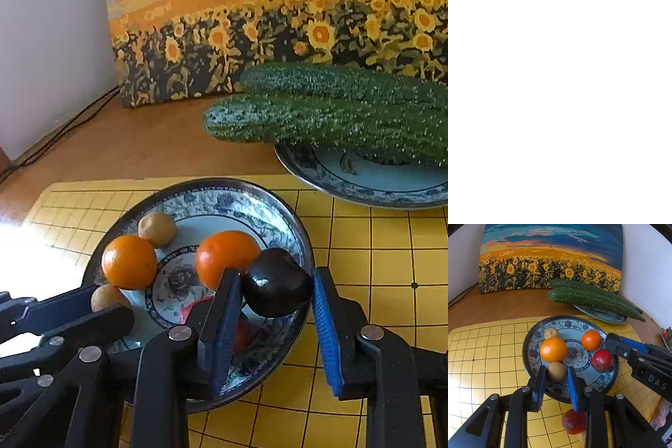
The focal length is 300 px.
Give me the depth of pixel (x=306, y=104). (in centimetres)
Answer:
16.4 cm
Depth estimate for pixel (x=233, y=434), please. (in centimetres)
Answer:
12.0 cm
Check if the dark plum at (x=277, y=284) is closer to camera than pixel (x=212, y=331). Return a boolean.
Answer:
false
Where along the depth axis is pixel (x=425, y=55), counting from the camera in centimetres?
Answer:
20.2 cm
